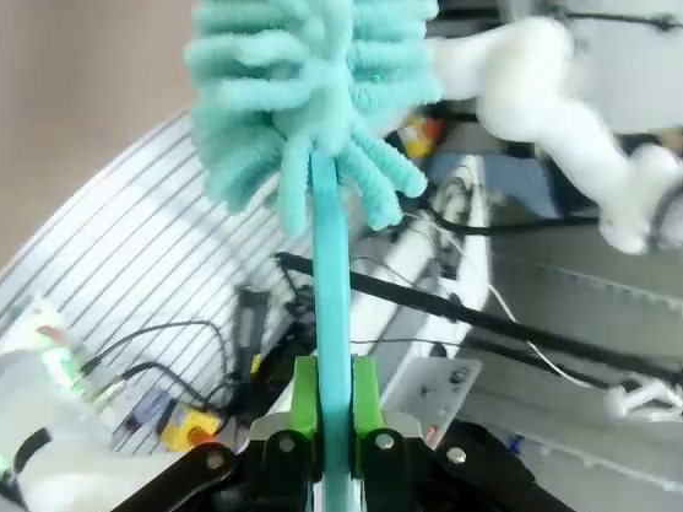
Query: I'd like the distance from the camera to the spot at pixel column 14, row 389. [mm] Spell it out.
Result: four hundred one millimetres
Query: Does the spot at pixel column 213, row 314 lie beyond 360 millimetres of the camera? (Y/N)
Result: Y
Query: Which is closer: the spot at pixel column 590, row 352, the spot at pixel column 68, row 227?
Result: the spot at pixel column 590, row 352
